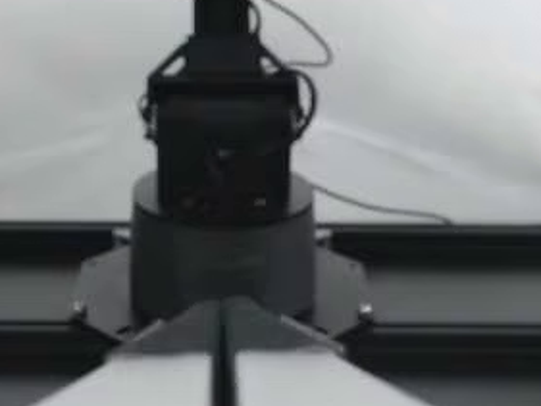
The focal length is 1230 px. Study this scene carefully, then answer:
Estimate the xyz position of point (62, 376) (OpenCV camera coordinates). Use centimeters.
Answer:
(-12.9, 10.8, 75.7)

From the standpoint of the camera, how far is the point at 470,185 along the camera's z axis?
97.9cm

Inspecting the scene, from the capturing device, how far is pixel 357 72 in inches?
37.12

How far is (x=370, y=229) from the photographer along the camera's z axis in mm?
934

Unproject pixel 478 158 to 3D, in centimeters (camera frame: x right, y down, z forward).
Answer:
(16.3, -3.5, 97.2)

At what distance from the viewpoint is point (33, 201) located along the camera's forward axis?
0.968 metres

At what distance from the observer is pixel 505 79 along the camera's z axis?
3.114 ft

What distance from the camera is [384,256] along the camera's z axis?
920 mm

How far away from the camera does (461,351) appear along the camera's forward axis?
78.5 centimetres

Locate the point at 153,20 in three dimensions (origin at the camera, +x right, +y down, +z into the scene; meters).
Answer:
(-0.087, -0.135, 0.917)

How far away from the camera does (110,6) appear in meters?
0.913

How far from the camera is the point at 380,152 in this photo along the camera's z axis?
967 millimetres
